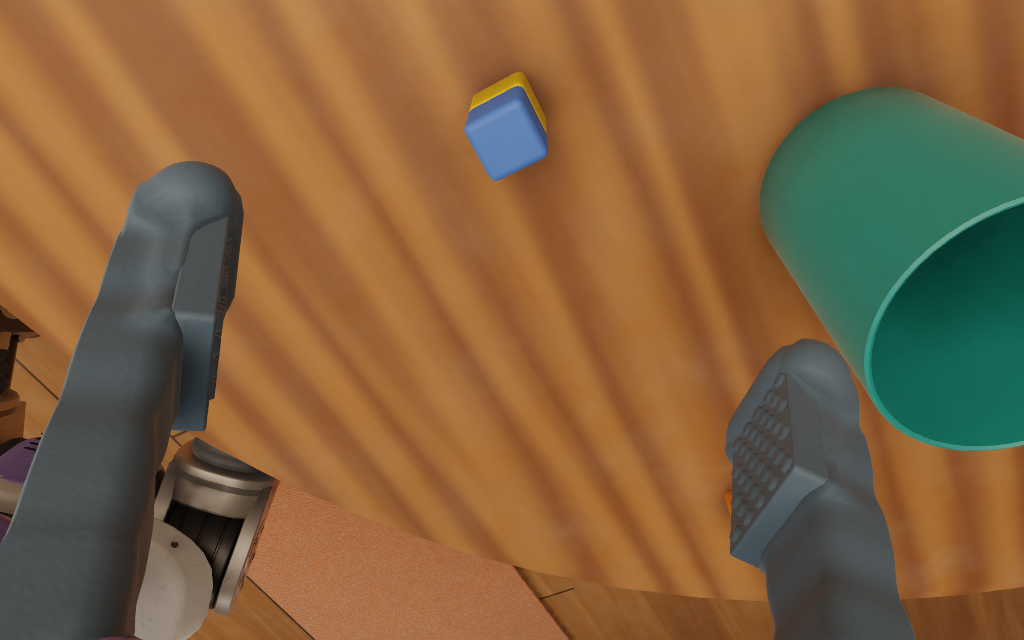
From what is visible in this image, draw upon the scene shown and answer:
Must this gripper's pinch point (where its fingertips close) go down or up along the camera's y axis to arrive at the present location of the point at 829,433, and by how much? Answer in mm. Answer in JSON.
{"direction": "down", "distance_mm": 20}

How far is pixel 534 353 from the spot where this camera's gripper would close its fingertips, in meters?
0.219

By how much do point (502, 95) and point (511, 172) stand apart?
1.14 inches

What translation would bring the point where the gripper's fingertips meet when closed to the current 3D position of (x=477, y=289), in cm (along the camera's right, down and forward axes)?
(-1.6, -1.4, 20.0)

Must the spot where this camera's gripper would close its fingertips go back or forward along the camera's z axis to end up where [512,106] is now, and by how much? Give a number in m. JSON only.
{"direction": "forward", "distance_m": 0.107}

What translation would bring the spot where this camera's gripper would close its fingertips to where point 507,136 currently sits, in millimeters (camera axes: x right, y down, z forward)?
(-1, -65, 112)

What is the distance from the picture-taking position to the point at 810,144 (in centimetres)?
27.1

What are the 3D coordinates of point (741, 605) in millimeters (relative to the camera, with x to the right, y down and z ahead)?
(526, 655, 1599)

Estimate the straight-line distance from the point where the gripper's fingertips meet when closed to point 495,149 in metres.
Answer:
0.130

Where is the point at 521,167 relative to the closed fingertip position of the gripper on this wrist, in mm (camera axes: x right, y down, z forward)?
(4, -55, 119)

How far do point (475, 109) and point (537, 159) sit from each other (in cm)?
3.2

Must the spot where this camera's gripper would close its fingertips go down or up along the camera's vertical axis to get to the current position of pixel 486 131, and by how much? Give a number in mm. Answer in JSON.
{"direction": "up", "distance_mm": 66}

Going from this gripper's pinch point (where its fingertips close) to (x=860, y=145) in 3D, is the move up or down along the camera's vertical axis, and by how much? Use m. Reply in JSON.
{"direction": "up", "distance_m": 0.061}

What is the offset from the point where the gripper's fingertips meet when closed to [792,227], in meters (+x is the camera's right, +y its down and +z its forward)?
(0.108, -0.034, 0.130)

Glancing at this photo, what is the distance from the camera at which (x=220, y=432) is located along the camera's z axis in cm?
38.6

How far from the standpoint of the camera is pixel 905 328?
0.282 meters

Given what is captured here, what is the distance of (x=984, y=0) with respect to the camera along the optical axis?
0.266 metres

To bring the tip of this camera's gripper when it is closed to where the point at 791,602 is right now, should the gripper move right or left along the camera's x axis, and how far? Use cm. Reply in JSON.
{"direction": "right", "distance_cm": 4.0}

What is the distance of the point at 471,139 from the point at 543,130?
1.20 inches

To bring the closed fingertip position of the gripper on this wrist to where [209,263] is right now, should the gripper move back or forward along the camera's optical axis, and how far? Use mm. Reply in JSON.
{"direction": "back", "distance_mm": 34}
